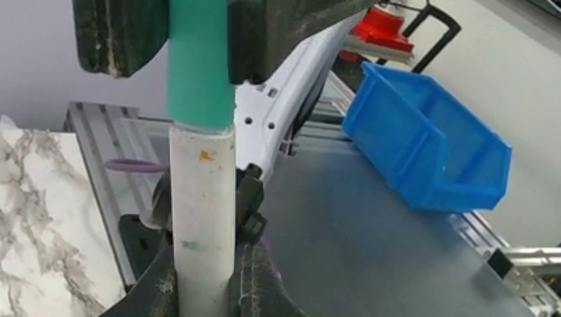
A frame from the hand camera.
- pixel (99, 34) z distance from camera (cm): 8.1
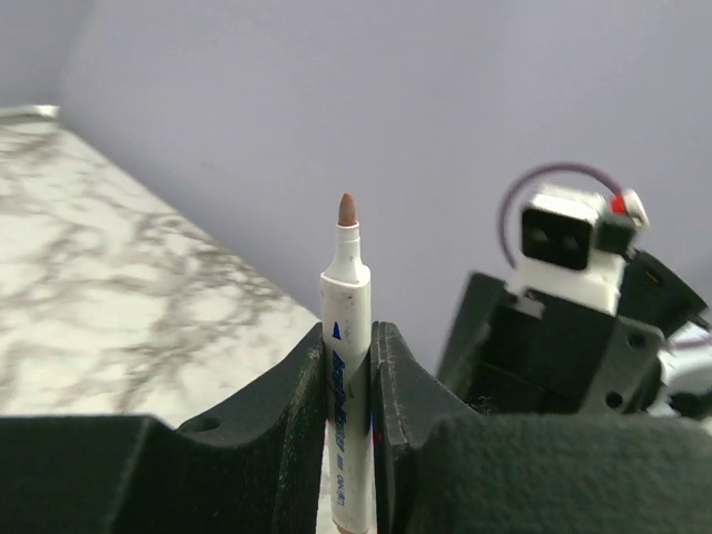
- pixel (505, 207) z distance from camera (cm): 70.8
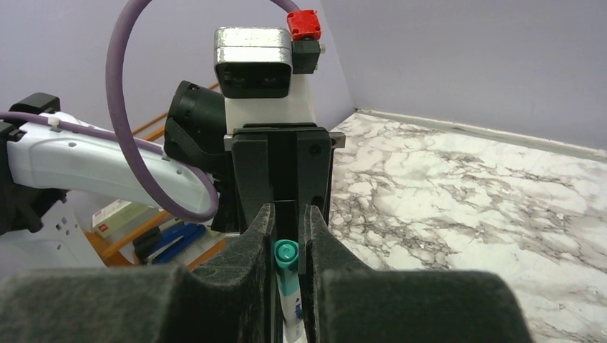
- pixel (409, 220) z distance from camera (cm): 53.5
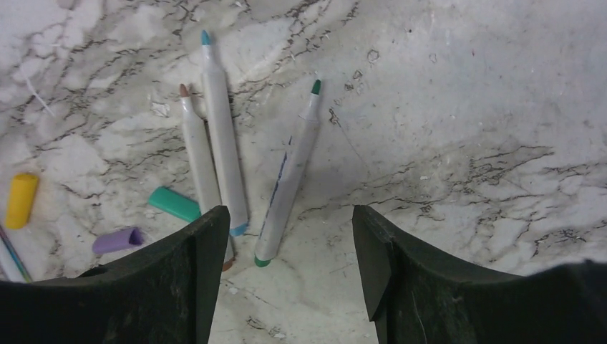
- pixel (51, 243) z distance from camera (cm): 21.8
